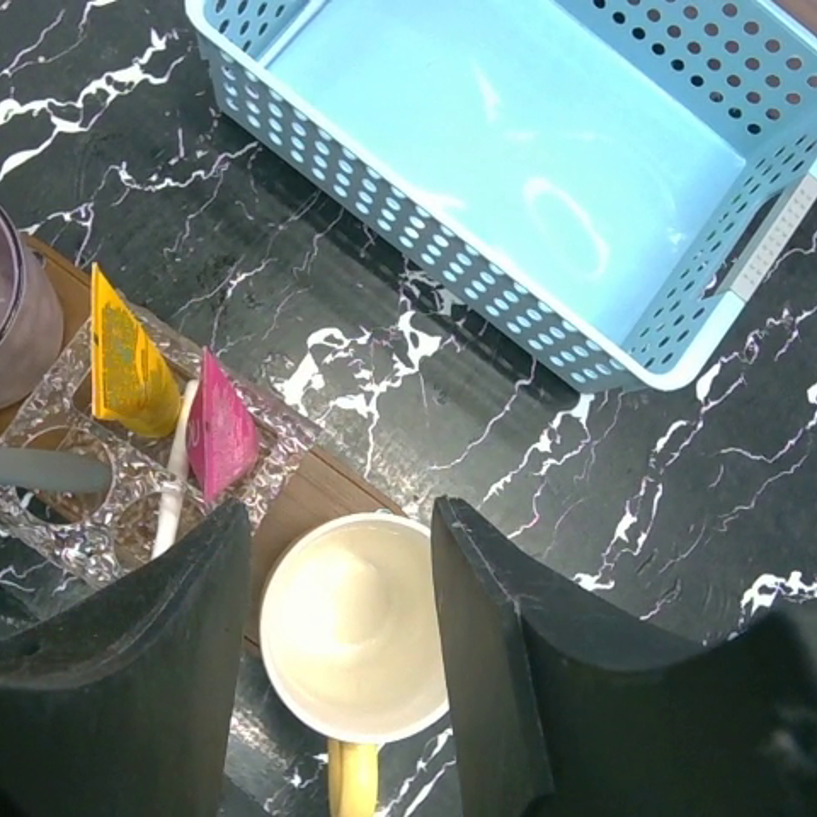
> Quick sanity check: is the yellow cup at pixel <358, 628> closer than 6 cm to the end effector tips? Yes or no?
no
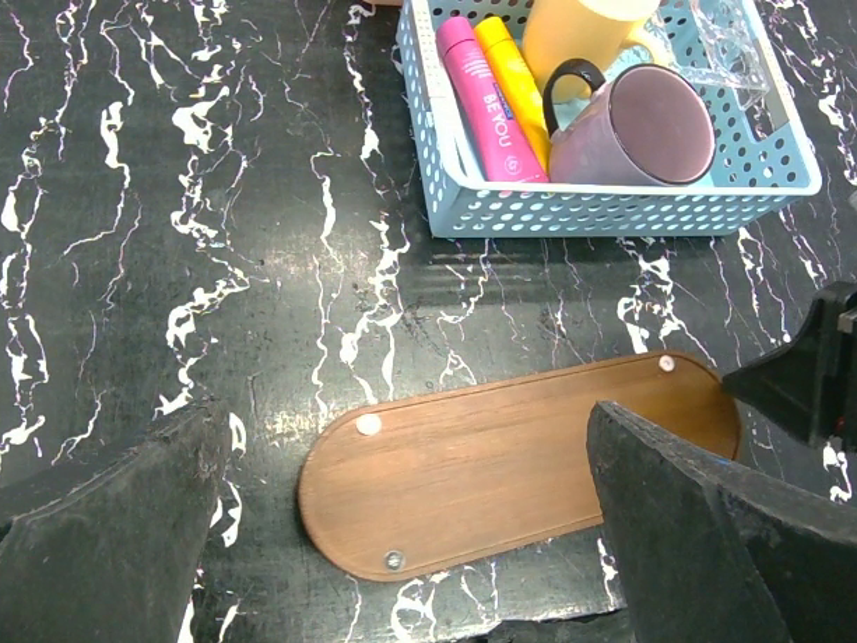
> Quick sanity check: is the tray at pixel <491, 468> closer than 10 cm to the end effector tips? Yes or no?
no
